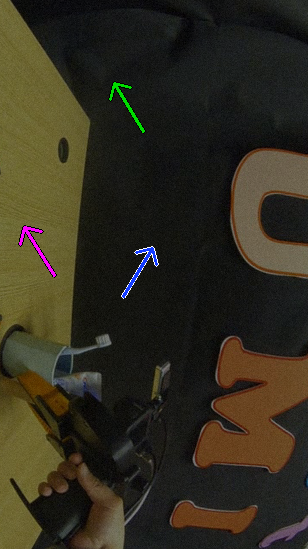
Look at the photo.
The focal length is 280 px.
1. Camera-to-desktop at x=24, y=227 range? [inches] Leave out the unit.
16.7
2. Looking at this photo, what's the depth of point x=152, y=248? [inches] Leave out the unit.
23.9
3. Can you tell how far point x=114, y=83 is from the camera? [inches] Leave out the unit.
22.3
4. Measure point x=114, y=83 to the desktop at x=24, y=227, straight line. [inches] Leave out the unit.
18.1
